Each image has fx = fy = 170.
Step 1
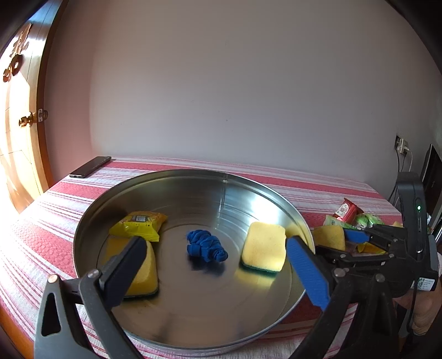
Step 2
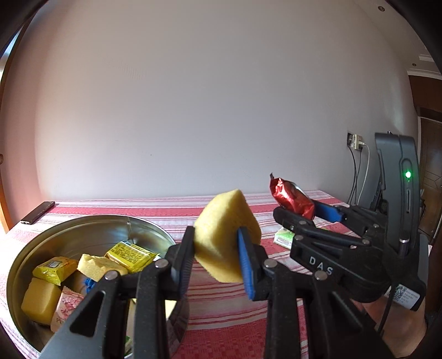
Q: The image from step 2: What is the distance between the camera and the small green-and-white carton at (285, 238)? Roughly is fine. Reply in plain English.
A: It's about 29cm away.
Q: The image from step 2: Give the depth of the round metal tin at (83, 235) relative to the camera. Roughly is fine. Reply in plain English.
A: The depth is 23cm.
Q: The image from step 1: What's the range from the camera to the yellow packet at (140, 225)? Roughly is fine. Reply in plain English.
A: 18cm from the camera.
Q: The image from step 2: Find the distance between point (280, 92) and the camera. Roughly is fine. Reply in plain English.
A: It's 50cm away.
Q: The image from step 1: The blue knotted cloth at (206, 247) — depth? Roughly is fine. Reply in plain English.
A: 18cm from the camera.
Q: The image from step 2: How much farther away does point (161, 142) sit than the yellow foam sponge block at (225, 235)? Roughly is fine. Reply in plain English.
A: Looks like 37cm.
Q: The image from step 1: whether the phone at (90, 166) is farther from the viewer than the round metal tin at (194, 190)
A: Yep.
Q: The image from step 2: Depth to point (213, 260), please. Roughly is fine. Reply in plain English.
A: Somewhere near 10cm.
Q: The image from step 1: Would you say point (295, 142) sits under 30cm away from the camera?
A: Nope.
